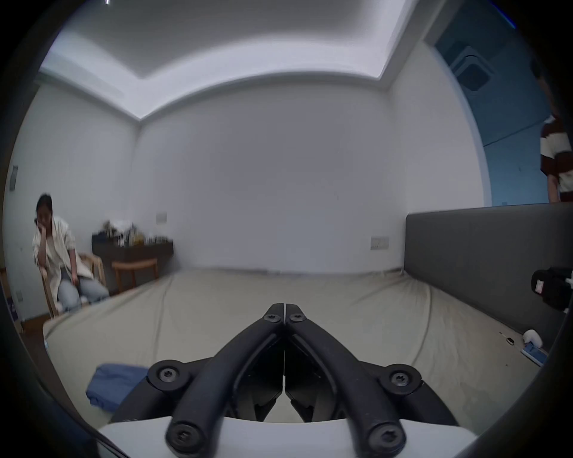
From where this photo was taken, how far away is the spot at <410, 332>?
1.5 feet
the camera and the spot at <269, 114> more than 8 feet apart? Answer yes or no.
No
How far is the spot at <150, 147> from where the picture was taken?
5.1 feet
